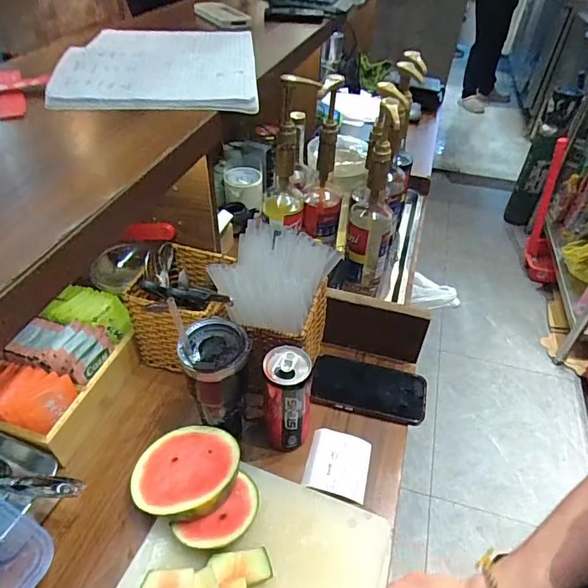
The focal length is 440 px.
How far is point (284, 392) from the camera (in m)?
0.51
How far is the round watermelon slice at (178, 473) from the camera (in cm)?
51.5
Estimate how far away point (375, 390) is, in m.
0.63
